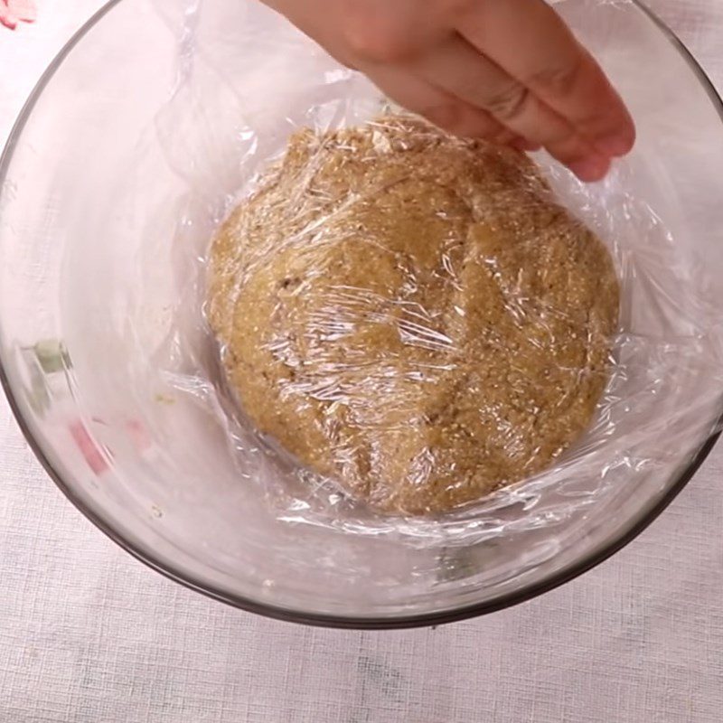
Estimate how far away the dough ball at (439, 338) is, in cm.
50.3
